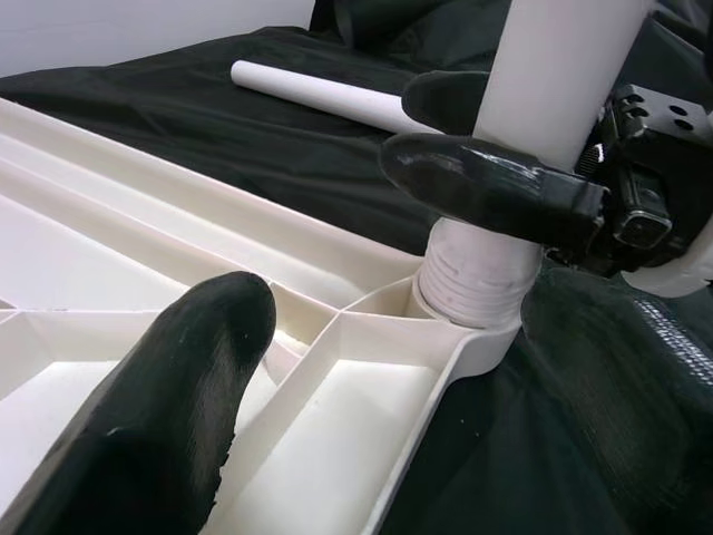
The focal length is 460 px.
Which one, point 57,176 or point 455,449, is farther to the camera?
point 57,176

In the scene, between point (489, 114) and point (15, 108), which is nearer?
point (489, 114)

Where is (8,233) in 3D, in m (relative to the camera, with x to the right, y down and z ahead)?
(-0.227, -0.022, 0.285)

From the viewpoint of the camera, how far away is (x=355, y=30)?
68.1 cm

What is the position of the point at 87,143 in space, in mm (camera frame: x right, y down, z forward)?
(-193, -87, 313)

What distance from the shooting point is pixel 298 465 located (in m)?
0.189

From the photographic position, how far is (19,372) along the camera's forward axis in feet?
0.650

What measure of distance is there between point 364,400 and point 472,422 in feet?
0.180

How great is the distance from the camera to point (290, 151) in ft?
1.325

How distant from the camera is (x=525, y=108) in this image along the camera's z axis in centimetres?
15.9

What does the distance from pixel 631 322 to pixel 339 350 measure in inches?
6.56

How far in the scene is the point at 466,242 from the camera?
20.0 centimetres

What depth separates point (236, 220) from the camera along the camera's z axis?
28.3 centimetres

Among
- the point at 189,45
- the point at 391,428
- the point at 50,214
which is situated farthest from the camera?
the point at 189,45

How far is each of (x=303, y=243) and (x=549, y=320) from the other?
0.635 ft

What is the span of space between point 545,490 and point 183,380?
19.0 centimetres

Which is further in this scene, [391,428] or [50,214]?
[50,214]

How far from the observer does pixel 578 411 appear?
7.9 centimetres

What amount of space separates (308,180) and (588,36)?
0.255 metres

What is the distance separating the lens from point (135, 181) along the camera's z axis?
30.6cm

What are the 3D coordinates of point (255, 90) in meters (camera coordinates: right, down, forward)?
(-0.118, -0.191, 0.489)

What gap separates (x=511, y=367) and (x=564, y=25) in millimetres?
166

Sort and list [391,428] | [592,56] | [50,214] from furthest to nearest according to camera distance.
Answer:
1. [50,214]
2. [391,428]
3. [592,56]
